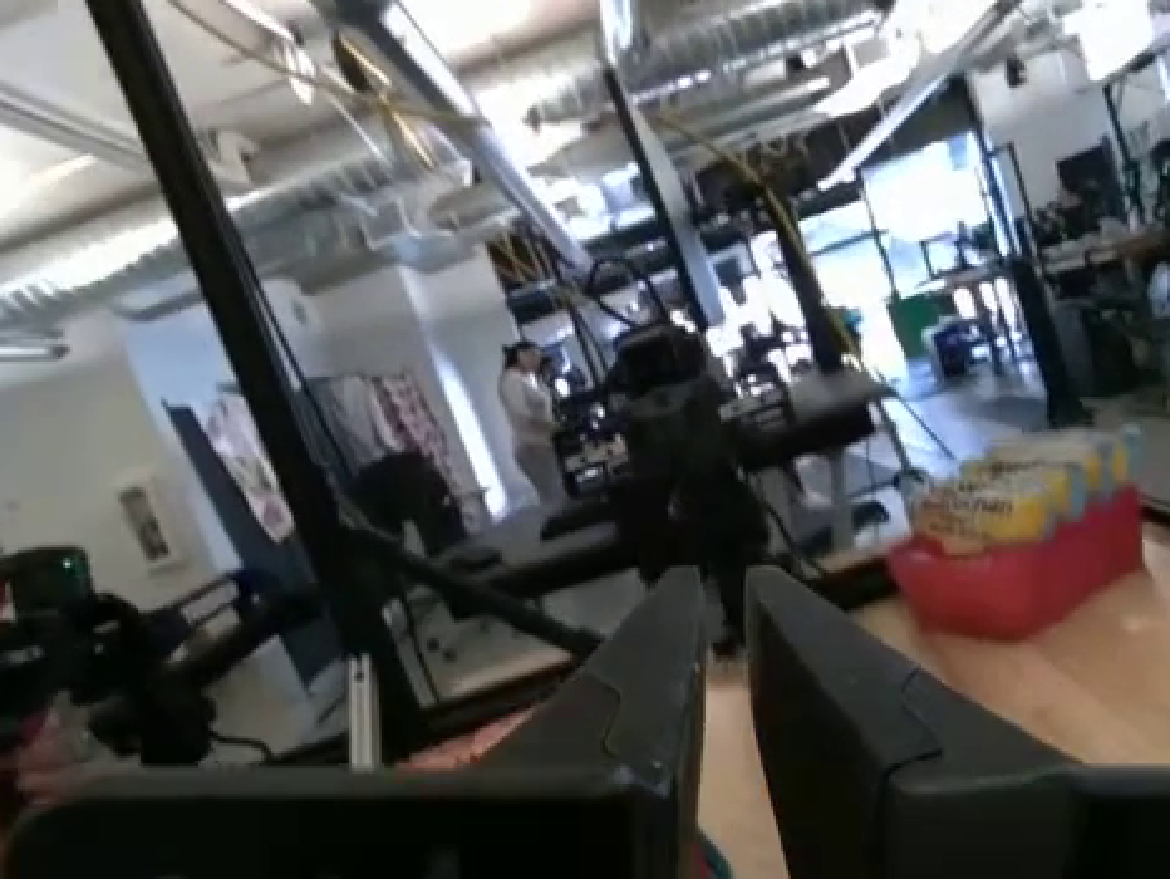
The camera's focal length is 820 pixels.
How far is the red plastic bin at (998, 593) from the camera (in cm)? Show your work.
Physical size: about 19.0 cm
Edges: (910, 602), (1142, 548)
Size in the image = sqrt((1142 - 910)^2 + (602 - 548)^2) = 238 px
Distance = focal length * physical size / size in the image = 820 * 19.0 / 238 = 65.5 cm
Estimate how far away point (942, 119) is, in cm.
516.3
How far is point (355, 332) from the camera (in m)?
4.884
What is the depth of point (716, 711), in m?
0.652
